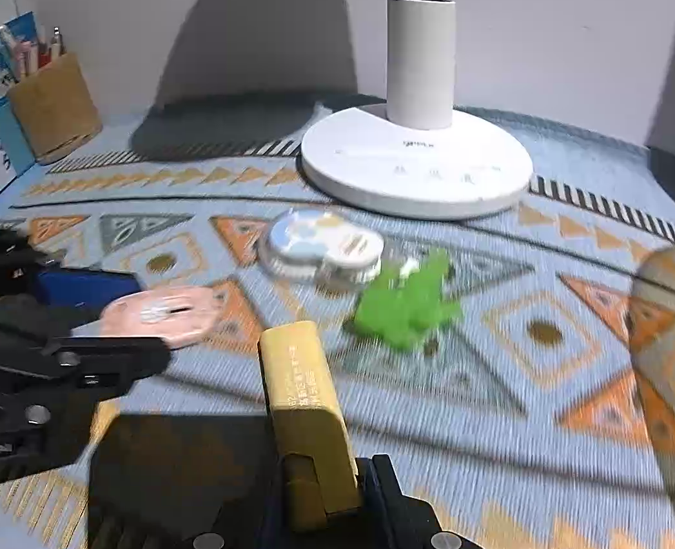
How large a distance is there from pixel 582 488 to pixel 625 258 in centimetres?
15.3

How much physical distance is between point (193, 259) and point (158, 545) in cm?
14.5

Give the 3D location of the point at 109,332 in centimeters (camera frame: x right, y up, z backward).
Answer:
(-9.9, -2.1, -15.2)

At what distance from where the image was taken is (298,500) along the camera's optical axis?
10.0 centimetres

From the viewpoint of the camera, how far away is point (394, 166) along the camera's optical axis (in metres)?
0.23

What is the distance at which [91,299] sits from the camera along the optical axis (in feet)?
0.53

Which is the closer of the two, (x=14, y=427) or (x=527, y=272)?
(x=14, y=427)

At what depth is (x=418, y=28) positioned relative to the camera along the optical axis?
0.725 feet

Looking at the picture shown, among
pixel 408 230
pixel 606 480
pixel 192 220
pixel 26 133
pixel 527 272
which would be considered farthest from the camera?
pixel 26 133

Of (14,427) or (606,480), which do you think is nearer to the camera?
(14,427)

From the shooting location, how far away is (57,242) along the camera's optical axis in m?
0.24

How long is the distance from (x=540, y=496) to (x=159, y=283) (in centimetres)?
19.9

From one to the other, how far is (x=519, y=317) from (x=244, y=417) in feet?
0.41

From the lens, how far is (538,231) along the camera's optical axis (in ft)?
0.70

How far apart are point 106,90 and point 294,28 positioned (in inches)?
9.78

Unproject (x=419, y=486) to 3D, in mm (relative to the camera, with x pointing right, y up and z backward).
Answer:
(28, -68, -115)

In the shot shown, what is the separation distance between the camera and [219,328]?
16.9cm

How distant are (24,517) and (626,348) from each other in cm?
28.1

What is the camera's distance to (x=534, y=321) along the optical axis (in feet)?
0.54

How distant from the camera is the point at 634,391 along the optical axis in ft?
0.44

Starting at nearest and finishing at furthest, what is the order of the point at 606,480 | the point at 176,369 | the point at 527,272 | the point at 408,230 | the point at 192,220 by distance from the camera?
1. the point at 606,480
2. the point at 176,369
3. the point at 527,272
4. the point at 408,230
5. the point at 192,220

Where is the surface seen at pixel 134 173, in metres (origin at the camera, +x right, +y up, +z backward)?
(-0.168, 0.094, -0.301)

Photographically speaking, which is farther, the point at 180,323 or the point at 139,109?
the point at 139,109
